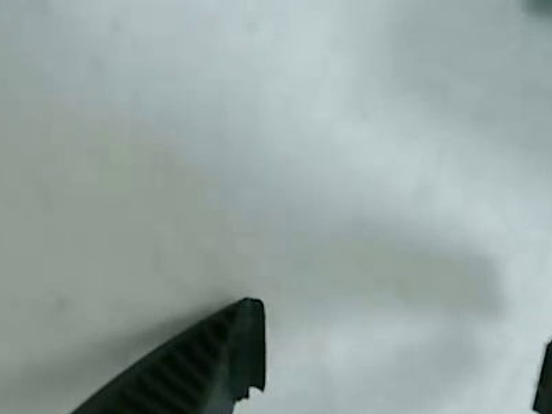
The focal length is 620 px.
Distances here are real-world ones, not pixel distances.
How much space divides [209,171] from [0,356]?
5.1 centimetres

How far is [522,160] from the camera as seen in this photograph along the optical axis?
0.129m

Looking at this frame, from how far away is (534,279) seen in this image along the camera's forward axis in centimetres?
13.2

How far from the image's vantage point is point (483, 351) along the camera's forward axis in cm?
13.1

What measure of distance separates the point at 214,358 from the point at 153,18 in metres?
0.062

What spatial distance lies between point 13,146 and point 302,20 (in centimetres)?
5.8

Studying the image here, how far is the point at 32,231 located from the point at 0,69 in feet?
0.094

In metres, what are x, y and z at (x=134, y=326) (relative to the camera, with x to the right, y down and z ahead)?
(-0.027, 0.023, 0.119)

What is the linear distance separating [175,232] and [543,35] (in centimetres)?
8.5

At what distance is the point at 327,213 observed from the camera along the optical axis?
0.124 metres

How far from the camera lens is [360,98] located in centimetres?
12.3

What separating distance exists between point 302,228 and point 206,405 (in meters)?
0.040

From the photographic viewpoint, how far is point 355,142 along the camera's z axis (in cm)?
12.3

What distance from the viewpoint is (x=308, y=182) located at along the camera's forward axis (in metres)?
0.122

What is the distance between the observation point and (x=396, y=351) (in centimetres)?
12.8

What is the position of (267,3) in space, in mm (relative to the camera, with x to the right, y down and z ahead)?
(-2, -38, 119)

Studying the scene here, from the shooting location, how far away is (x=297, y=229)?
0.123 metres

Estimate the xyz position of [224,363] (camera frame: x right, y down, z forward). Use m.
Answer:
(-0.009, 0.027, 0.107)
